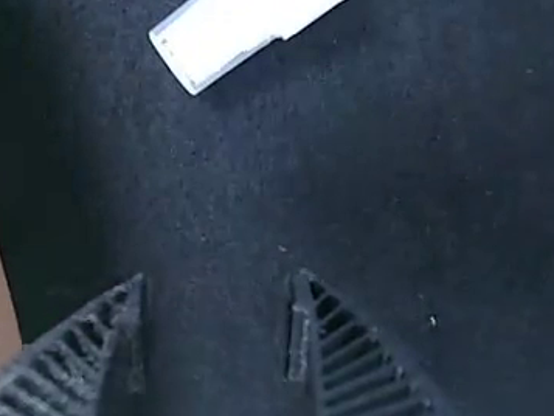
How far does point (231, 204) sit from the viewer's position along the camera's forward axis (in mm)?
173

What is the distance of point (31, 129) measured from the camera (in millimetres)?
174

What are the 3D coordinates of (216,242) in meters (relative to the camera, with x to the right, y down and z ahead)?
(-0.015, 0.009, 0.173)

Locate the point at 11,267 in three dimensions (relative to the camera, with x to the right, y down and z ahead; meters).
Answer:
(-0.067, 0.015, 0.172)

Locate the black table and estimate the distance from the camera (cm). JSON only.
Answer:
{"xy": [500, 159], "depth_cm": 17.4}

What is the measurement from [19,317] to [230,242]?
56 mm

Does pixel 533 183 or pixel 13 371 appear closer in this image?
pixel 13 371

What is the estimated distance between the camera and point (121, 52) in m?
0.175

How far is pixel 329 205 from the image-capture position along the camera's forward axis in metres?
0.174

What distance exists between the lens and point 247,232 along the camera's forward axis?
0.173 meters

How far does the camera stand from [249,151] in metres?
0.174

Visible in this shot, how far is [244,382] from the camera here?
171 mm

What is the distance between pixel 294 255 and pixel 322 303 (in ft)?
0.156

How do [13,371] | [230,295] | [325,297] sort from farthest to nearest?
[230,295]
[325,297]
[13,371]

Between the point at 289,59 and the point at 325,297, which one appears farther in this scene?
the point at 289,59

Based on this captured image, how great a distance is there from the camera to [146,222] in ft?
0.568

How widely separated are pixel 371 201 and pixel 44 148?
8.3cm

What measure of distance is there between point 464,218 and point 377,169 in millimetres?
23
